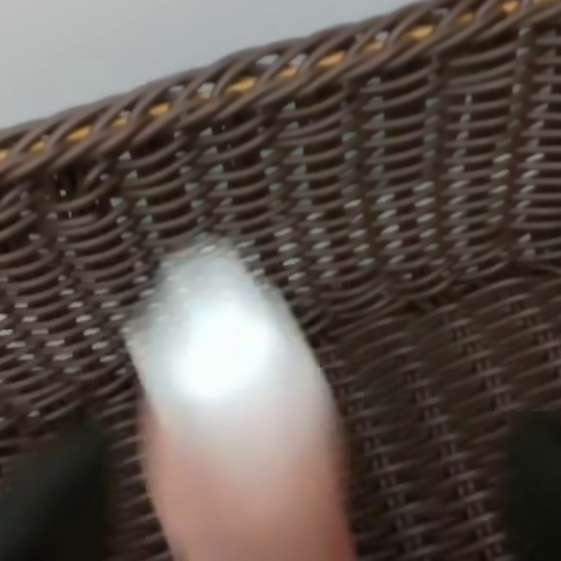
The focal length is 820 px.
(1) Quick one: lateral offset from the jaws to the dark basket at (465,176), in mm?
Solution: 50mm right
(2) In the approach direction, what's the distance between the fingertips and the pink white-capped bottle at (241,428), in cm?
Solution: 5.4cm
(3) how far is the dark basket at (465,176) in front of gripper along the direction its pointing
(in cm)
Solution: 12.5cm
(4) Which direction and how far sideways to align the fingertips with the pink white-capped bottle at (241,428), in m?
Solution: 0.013m left
